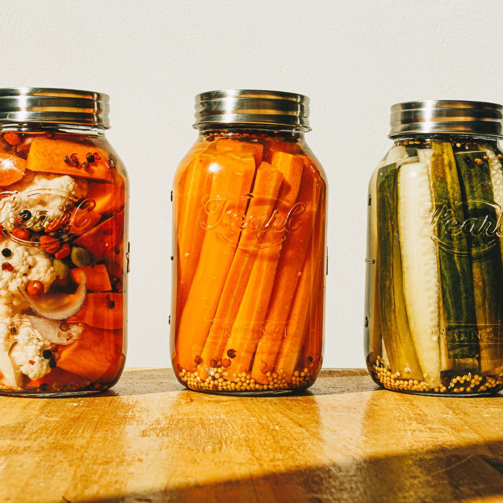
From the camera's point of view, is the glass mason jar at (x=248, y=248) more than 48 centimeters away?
yep
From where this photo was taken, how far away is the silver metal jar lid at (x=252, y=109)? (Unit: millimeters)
~877 millimeters
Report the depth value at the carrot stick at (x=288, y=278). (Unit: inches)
~34.8 inches
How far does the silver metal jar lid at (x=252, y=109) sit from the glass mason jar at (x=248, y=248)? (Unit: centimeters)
~10.7 centimeters
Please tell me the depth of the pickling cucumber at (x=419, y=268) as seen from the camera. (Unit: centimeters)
~88.4 centimeters
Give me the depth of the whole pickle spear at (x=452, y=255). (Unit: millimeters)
~877 millimeters
